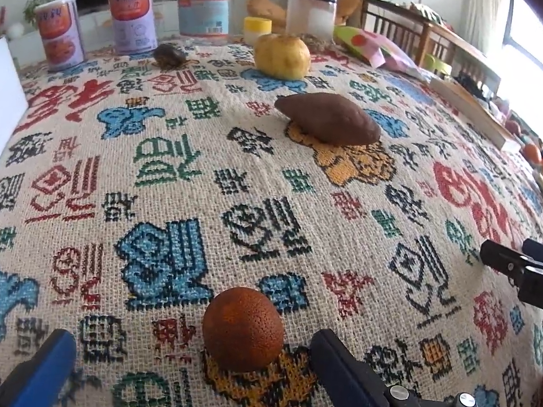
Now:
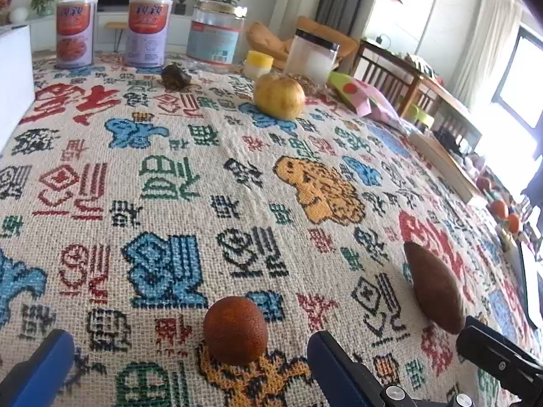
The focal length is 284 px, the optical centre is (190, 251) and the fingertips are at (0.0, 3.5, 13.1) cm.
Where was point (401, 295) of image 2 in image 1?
[447, 260]
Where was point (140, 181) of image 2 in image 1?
[135, 168]
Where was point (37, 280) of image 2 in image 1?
[30, 291]
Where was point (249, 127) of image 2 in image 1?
[254, 92]
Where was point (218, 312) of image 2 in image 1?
[216, 312]
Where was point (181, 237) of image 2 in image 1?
[181, 223]
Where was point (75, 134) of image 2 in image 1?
[67, 132]
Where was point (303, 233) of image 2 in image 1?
[326, 199]
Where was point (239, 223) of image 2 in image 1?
[248, 197]
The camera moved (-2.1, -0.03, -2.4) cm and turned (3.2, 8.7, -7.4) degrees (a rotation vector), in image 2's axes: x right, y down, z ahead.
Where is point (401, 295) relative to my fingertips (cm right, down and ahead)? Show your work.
In image 1: (447, 260)
Lens distortion: too large to triangulate
Depth ≈ 17.4 cm
Right of the camera ≈ 16.5 cm
Down from the camera ≈ 3.5 cm
From the fingertips = (right, down, depth) − fingertips = (16.5, 3.5, 17.4) − (0.0, 3.5, 13.1) = (16.5, 0.0, 4.3) cm
Is that point where the fingertips would close? no
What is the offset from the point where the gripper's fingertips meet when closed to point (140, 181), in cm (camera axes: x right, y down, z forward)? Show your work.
In image 1: (135, 168)
Lens distortion: small
Without the rotation = (135, 168) rotated by (-3.2, -8.7, 7.4) degrees = (101, 173)
Shift in x = 101 − 140 = -39 px
Pixels from centre = 101 − 190 = -89 px
Depth = (focal length × move right − pixels from centre × move ahead) ÷ shift = (284 × (-2.1) − (-89) × (-2.4)) ÷ (-39) = (-596.4 − 213.6) ÷ (-39) = -810 ÷ (-39) = 20.8 cm
Right of the camera = (x − centre x) × depth ÷ focal length = (140 − 190) × 20.8 ÷ 284 = -3.7 cm
Down from the camera = (y − centre y) × depth ÷ focal length = (181 − 251) × 20.8 ÷ 284 = -5.1 cm
From the fingertips = (right, down, depth) − fingertips = (-3.7, -5.1, 20.8) − (0.0, 3.5, 13.1) = (-3.7, -8.6, 7.7) cm
Is that point where the fingertips would close? no
